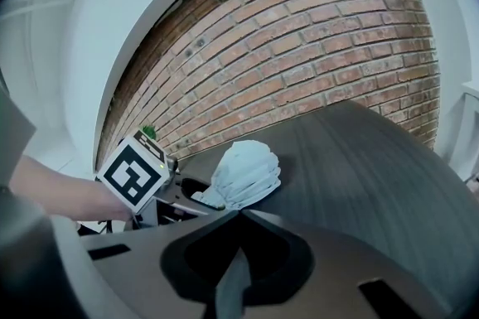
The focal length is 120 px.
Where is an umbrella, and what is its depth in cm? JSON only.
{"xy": [245, 174], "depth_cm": 20.1}
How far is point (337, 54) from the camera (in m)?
0.316
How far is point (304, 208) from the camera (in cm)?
16.9
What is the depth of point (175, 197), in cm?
15.1
